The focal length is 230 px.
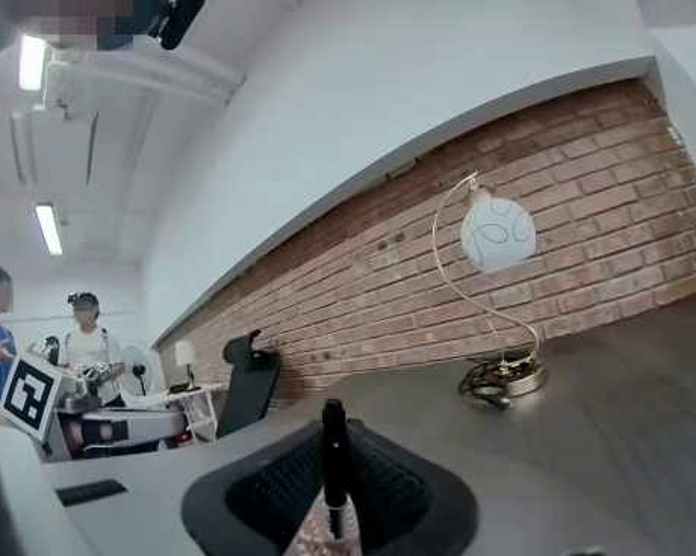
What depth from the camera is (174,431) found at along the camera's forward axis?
15.6cm

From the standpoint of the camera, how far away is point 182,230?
1.813 meters

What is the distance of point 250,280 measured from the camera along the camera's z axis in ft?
4.351

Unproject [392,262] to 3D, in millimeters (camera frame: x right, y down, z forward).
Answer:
(158, -58, 808)

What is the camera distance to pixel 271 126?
107.0cm

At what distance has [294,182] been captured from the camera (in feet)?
3.066

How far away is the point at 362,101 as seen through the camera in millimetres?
751

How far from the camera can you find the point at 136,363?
2.709 meters

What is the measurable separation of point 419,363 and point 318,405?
37.1 cm

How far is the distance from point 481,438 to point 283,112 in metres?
1.399

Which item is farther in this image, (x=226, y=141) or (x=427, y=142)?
(x=226, y=141)

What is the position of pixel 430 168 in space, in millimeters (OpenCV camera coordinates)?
(282, -382, 744)

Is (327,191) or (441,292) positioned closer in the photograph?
(441,292)

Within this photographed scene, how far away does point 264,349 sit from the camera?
1.230 meters

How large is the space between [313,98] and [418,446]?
124.3 centimetres

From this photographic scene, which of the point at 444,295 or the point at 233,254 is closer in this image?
the point at 444,295

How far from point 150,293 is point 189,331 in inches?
64.01
